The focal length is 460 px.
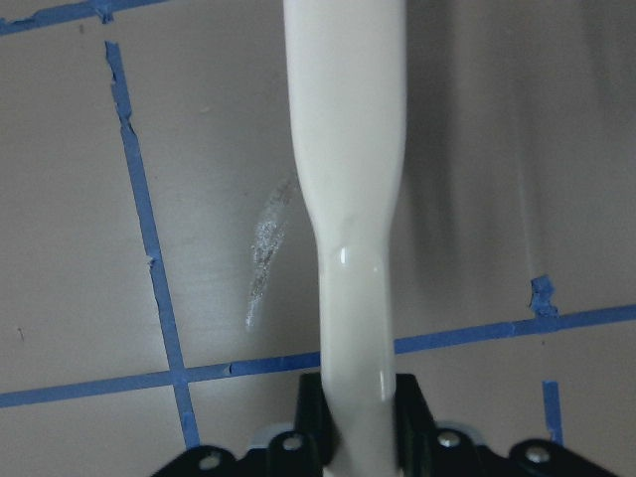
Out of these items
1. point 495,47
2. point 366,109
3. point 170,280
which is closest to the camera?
point 366,109

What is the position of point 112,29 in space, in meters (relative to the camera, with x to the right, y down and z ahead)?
(-0.128, -0.127, 0.280)

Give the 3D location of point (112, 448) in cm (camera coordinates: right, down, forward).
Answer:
(-14.6, 14.7, 31.9)

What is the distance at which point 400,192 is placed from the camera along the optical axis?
28.6 cm

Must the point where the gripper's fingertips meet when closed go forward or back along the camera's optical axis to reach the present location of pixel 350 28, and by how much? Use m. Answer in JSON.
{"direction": "back", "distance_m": 0.018}

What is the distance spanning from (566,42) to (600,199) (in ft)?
0.316

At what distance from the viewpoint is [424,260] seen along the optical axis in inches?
11.49

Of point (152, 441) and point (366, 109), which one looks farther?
point (152, 441)

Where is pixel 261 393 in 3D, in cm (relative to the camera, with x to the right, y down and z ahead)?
(-4.1, 10.4, 30.9)

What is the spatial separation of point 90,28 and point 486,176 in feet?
0.850

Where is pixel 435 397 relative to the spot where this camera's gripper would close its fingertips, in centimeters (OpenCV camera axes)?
(6.3, 4.8, 14.4)

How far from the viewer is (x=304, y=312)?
0.984 ft

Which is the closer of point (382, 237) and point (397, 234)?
point (382, 237)

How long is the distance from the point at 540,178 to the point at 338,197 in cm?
18.9

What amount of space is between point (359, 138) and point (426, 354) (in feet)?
0.648

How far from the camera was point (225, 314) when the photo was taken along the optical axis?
0.302m

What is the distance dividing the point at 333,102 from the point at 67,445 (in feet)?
1.033

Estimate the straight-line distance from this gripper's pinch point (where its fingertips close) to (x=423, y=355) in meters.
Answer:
0.151

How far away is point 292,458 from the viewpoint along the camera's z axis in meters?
0.107

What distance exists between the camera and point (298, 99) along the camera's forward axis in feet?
0.489

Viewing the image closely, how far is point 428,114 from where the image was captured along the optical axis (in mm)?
279

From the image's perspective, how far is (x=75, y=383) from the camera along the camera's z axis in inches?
12.32

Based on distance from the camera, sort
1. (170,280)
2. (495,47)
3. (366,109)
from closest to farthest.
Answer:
(366,109) < (495,47) < (170,280)

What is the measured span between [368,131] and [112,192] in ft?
0.691

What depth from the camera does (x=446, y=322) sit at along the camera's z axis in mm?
297

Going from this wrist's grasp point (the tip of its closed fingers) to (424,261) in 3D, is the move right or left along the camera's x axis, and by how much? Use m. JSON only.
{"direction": "right", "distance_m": 0.053}
